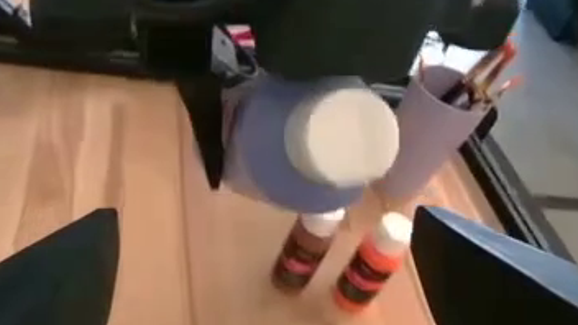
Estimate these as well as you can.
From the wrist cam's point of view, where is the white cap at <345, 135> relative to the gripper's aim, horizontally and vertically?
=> right 0.022 m, then up 0.005 m
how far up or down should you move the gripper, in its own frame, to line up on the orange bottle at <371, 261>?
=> down 0.173 m
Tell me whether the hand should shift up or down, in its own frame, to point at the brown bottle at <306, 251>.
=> down
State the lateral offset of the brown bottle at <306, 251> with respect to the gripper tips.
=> right 0.049 m
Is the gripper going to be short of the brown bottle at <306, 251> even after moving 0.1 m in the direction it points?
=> yes
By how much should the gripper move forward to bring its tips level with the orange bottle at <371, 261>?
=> around 0.255 m
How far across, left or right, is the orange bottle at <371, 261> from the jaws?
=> right 0.099 m
